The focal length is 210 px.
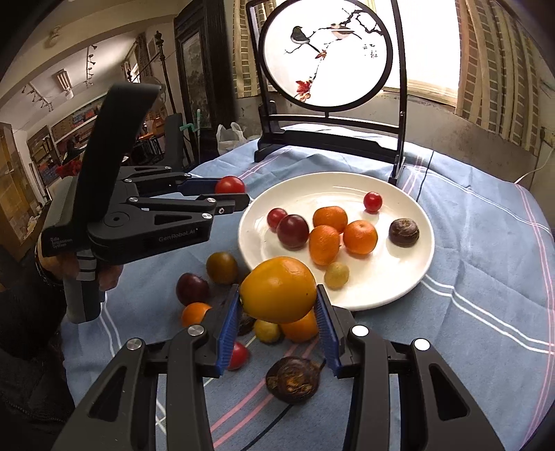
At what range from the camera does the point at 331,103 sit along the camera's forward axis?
38.4 cm

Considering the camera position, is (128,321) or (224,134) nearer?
(128,321)

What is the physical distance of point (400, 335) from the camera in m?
0.168

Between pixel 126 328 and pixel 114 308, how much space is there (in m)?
0.047

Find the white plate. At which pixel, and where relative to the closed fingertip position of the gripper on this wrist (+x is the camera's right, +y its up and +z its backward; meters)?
(409, 277), offset (0.134, -0.006, -0.060)

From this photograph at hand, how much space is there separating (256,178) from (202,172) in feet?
0.548

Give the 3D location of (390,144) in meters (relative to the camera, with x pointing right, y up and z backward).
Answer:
(0.310, 0.256, -0.500)

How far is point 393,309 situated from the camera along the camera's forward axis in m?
0.191

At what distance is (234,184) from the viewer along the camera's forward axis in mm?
200

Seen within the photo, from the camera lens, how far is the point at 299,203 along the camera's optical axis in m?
0.341

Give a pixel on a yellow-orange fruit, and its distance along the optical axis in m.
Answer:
(278, 287), 0.104 m

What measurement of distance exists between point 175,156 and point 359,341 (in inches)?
83.91

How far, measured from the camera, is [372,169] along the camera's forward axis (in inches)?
16.59

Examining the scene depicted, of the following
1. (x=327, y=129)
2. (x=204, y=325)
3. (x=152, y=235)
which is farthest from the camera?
(x=327, y=129)

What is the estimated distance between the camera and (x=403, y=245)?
239 mm

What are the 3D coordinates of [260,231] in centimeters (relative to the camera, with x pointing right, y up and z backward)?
(-2.6, 0.6, -29.5)

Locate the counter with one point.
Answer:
[485, 330]

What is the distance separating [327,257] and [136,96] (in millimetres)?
214

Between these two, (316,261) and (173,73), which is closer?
(316,261)

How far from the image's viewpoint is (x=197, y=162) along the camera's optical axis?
175.9 cm
